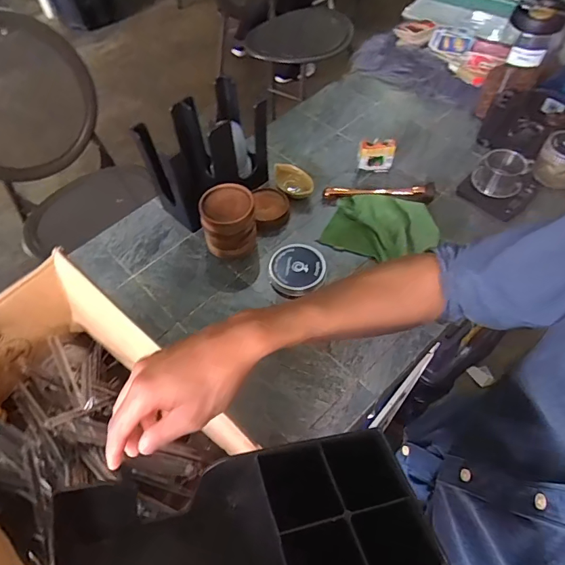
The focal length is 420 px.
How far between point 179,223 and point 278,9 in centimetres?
120.1

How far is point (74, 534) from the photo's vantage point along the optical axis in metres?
0.296

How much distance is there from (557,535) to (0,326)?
0.619 m

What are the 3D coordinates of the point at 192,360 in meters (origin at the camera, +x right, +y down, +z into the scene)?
(-0.074, 0.064, 0.338)

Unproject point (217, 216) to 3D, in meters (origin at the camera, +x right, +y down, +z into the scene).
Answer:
(-0.121, -0.120, 0.773)

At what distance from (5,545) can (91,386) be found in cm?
20.3

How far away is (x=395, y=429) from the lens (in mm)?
1285

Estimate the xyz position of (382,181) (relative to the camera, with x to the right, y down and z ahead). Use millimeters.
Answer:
(217, -219, 948)

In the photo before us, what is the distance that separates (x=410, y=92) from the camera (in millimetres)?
1097

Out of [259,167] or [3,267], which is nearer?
[259,167]

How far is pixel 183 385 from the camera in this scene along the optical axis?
13.09 inches

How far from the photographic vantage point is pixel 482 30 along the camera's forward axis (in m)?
1.182

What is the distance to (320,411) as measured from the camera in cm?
66.6

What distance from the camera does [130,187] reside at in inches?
55.58

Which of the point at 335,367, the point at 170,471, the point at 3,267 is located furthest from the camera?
the point at 3,267

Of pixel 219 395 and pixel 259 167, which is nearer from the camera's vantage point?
pixel 219 395

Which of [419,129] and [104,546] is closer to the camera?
[104,546]

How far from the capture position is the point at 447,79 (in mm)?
1085

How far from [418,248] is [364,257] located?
99 mm

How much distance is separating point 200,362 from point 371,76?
1040mm

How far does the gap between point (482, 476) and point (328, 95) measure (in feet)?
3.091

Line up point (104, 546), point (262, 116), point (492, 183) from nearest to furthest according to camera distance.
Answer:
1. point (104, 546)
2. point (262, 116)
3. point (492, 183)

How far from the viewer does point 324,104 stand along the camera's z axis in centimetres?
106.8
